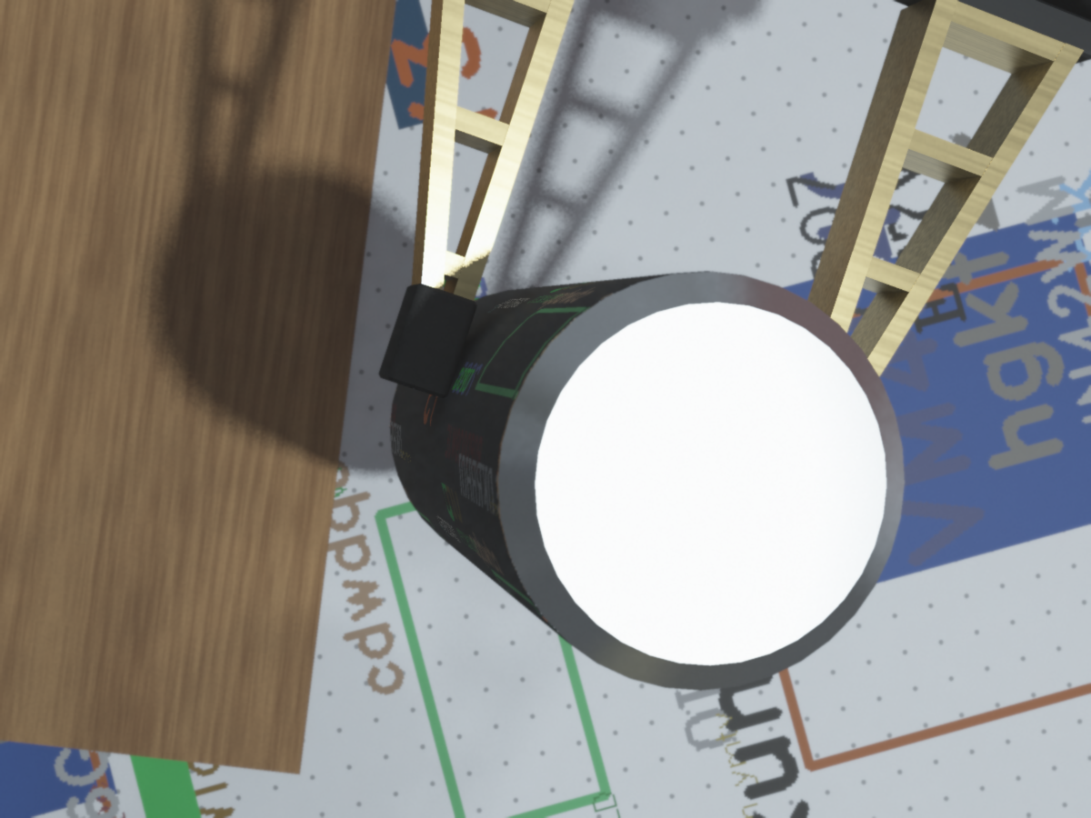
what is distance between the can seen at x=663, y=470 and the point at x=409, y=493
=> about 12.1cm
What's the depth to the can seen at x=663, y=470?
=> about 23.6cm
How far is the point at x=396, y=77 from me, looking through this camera?
=> about 50.4cm
Please give distance of the point at x=415, y=504 from the point at x=398, y=463.
=> about 0.8cm
distance camera the point at x=415, y=504
=> about 35.1cm
Depth to the point at x=520, y=140, please.
=> about 29.1cm
Find the distance between the point at x=398, y=463 and the camera.
=> about 35.1cm
What depth would a depth sensor at the camera report for the point at x=562, y=383?
=> about 23.3cm
